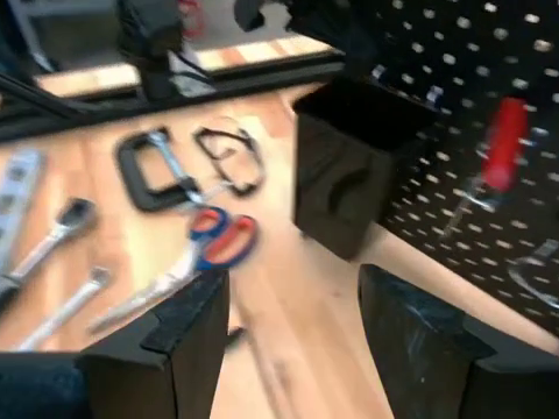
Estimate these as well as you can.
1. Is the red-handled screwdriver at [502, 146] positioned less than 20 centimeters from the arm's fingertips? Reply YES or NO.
NO
